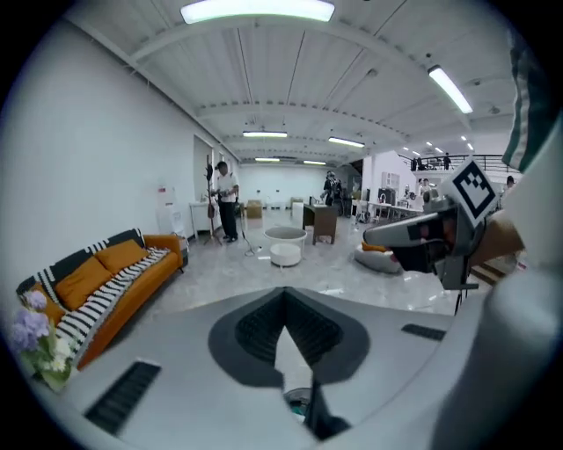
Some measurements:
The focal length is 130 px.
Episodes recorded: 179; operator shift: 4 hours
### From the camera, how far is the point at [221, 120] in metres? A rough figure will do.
Close to 2.7 m.

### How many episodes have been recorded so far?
So far, 179 episodes have been recorded.

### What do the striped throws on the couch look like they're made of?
They appear to be made of woven fabric.

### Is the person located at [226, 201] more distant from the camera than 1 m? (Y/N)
Y

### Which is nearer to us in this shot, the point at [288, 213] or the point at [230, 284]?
That would be the point at [230, 284].

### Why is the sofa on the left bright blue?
The sofa on the left is actually orange-brown, not blue.

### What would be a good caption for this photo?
Wide-angle gripper view of a bright, open workspace

